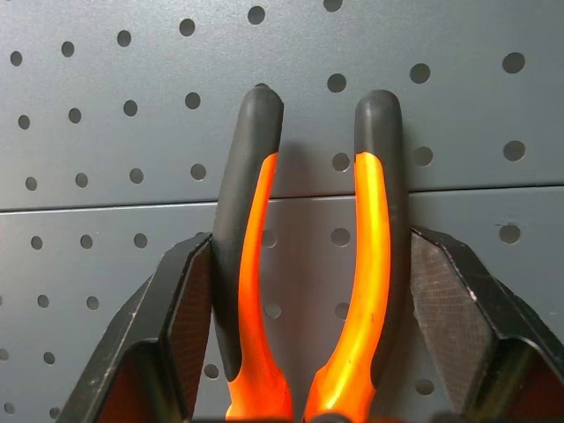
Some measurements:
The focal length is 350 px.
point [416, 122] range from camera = 0.111 metres
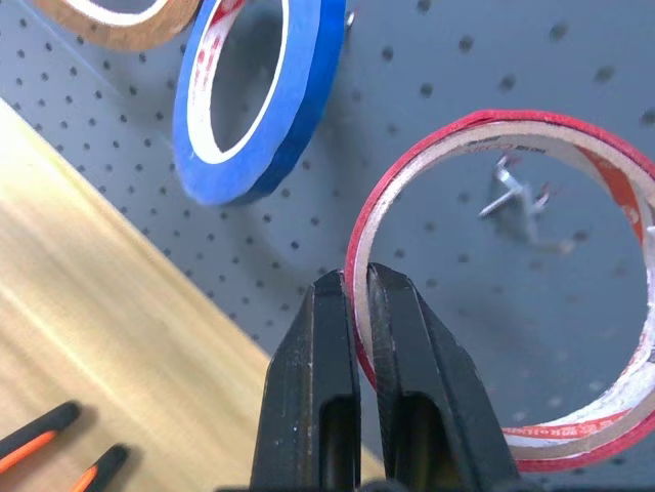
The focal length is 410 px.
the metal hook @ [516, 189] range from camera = 0.182 metres
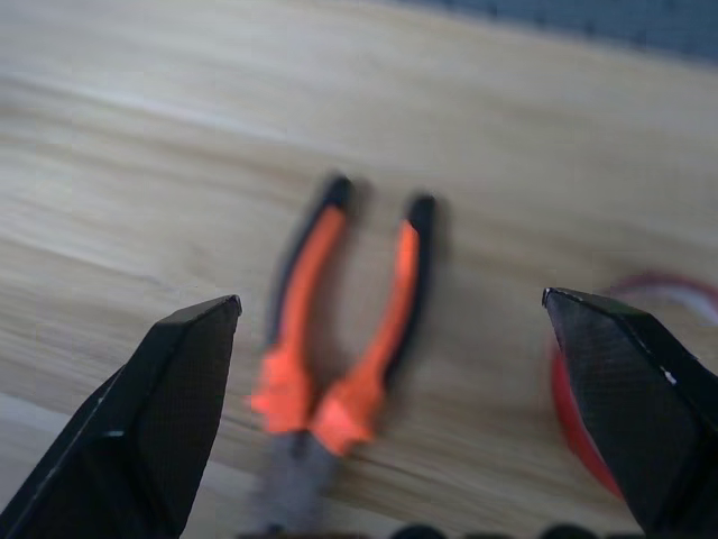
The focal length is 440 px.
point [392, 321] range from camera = 0.159 metres
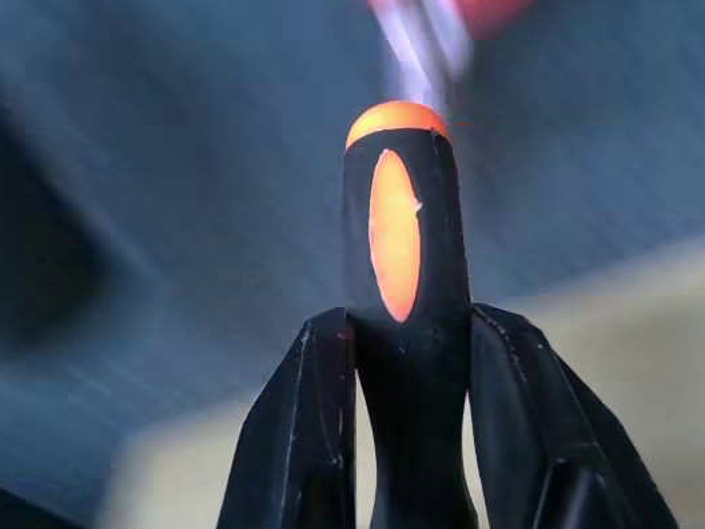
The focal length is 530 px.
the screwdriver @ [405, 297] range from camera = 0.093 metres
